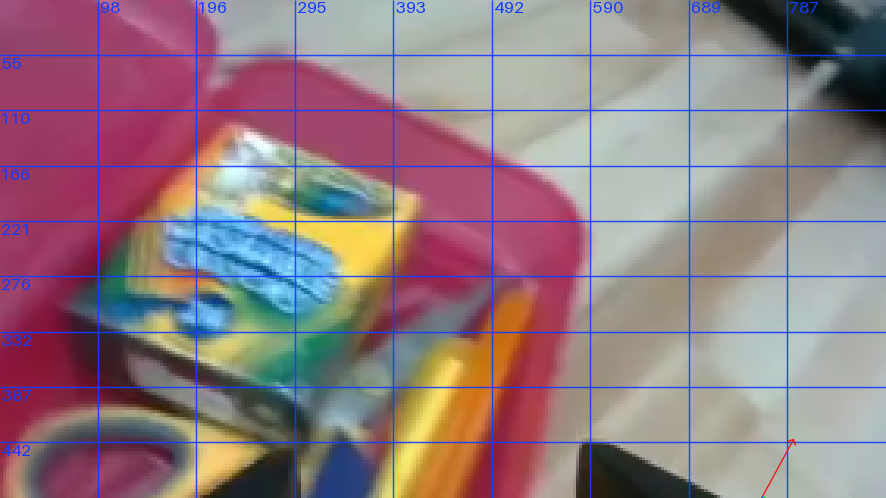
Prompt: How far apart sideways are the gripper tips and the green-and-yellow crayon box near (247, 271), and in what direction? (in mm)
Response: Left by 47 millimetres.

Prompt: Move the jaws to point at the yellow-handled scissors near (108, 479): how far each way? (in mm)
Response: Left by 83 millimetres, down by 43 millimetres.

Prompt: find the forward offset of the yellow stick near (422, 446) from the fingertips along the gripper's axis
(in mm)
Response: 92 millimetres.

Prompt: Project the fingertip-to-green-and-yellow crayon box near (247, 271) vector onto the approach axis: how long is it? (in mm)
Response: 103 millimetres.

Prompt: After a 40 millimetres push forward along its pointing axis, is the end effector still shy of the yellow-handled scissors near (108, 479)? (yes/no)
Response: Yes.

